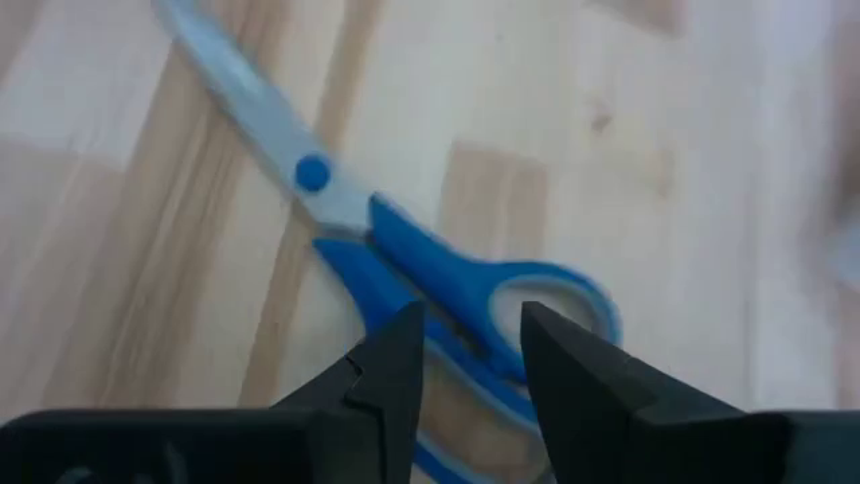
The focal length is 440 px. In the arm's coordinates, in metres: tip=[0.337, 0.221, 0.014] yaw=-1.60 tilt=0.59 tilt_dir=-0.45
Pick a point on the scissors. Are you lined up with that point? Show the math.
Scissors: pixel (390, 244)
Going straight down, the gripper lands at: (452, 319)
Gap right in the picture ≈ -0.018 m
Gap up in the picture ≈ 0.021 m
Picture right, in the arm's axes = (cos(yaw), sin(yaw)) = (cos(-1.60), sin(-1.60)) = (-0.029, -1.000)
Picture up, in the arm's axes = (-sin(yaw), cos(yaw)) = (1.000, -0.029)
Move = gap right × picture right + gap up × picture up = -0.018 × (-0.029, -1.000) + 0.021 × (1.000, -0.029) = (0.022, 0.017) m
Goal = tip + move = (0.337, 0.221) + (0.022, 0.017) = (0.359, 0.238) m
Distance to move = √(0.022² + 0.017²) = 0.028 m
Lined up (within 0.02 m)? 0.028 ≥ 0.02, so no
